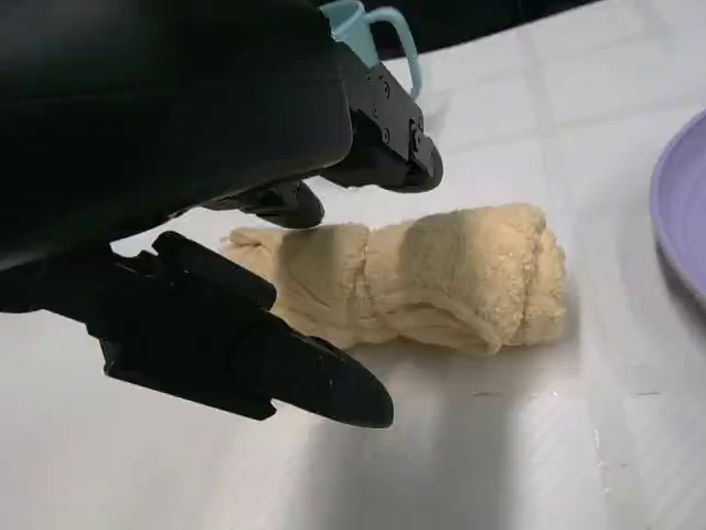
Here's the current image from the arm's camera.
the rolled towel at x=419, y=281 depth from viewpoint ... 17.1 centimeters
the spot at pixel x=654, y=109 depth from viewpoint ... 25.8 centimeters
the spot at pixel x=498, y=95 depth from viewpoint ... 33.6 centimeters
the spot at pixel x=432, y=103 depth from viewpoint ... 36.6 centimeters
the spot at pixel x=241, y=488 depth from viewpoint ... 20.0 centimeters
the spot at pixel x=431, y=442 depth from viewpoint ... 18.0 centimeters
